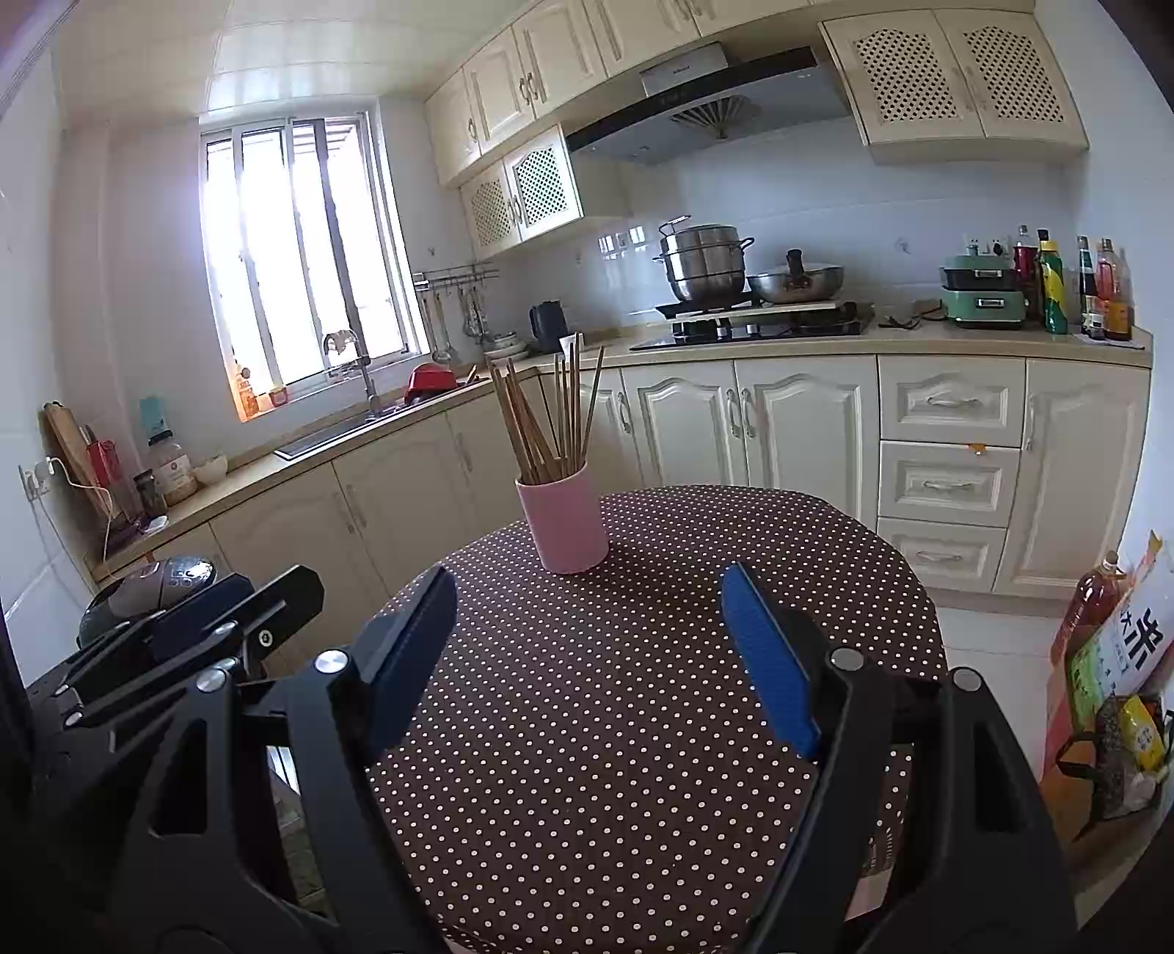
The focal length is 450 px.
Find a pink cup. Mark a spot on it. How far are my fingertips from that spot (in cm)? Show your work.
Where the fingertips would meet: at (593, 575), depth ≈ 12.9 cm
Pink cup: at (564, 518), depth ≈ 45.9 cm
Ahead = object depth − fingertip depth = 45.9 − 12.9 = 33.0 cm
Right of the fingertips ≈ -2.7 cm
Down from the fingertips ≈ 3.3 cm
Total distance = √(ahead² + right² + down²) = √(33.0² + (-2.7)² + 3.3²) = 33.3 cm
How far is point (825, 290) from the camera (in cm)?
110.0
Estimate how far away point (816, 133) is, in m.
1.154
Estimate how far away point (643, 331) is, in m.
1.922
